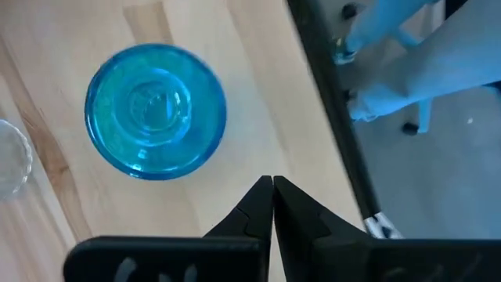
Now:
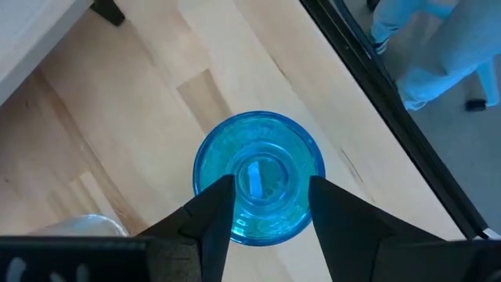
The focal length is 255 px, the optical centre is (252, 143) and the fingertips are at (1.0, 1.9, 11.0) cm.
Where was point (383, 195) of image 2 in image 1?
[302, 169]
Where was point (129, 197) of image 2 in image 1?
[43, 109]
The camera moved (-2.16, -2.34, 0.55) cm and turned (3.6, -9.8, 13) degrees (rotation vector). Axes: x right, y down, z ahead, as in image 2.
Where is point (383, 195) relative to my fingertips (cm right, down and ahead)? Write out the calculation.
Match in image 1: (302, 169)
Lens distortion: small
With the camera's turn undone = (302, 169) rotated by (-3.6, 9.8, -13) degrees = (356, 169)
Shift in x = 356 - 383 = -27 px
Pixels from centre = 356 - 252 = 104 px
Depth = (focal length · move right - pixels from centre · move ahead) / shift = (255 · (-2.16) - 104 · 0.55) / (-27) = (-550.8 - 57.2) / (-27) = -608 / (-27) = 22.5 cm
Right of the camera ≈ 11.7 cm
Down from the camera ≈ 4.7 cm
From the fingertips = (right, down, depth) - fingertips = (11.7, 4.7, 22.5) - (1.0, 1.9, 11.0) = (10.7, 2.8, 11.5) cm
Would closing now pinch that exact spot? no
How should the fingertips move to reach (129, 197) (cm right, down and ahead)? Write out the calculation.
Match in image 1: (43, 109)
Lens distortion: small
With the camera's turn undone = (43, 109) rotated by (-3.6, 9.8, -13) degrees = (107, 166)
Shift in y = 166 - 197 = -31 px
Pixels from centre = 166 - 143 = 23 px
Depth = (focal length · move down - pixels from centre · move ahead) / shift = (255 · (-2.34) - 23 · 0.55) / (-31) = (-596.7 - 12.65) / (-31) = -609.35 / (-31) = 19.7 cm
Right of the camera = (x - centre x) · depth / focal length = (129 - 252) · 19.7 / 255 = -9.5 cm
Down from the camera = (y - centre y) · depth / focal length = (197 - 143) · 19.7 / 255 = 4.2 cm
From the fingertips = (right, down, depth) - fingertips = (-9.5, 4.2, 19.7) - (1.0, 1.9, 11.0) = (-10.5, 2.3, 8.7) cm
Would closing now pinch that exact spot? no
